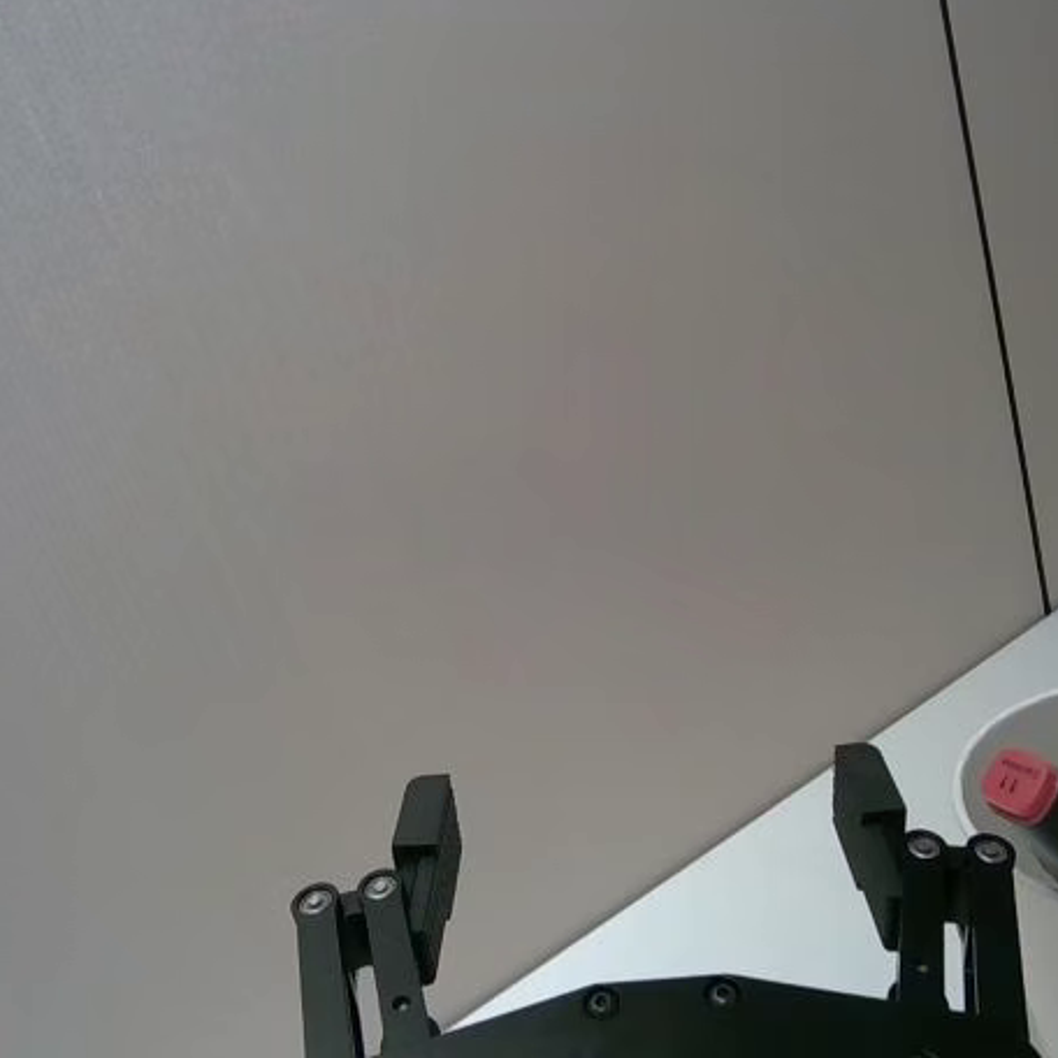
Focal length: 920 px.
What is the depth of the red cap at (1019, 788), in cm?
17.9
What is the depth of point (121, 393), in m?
0.273
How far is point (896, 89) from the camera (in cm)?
40.1
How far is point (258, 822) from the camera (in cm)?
30.9
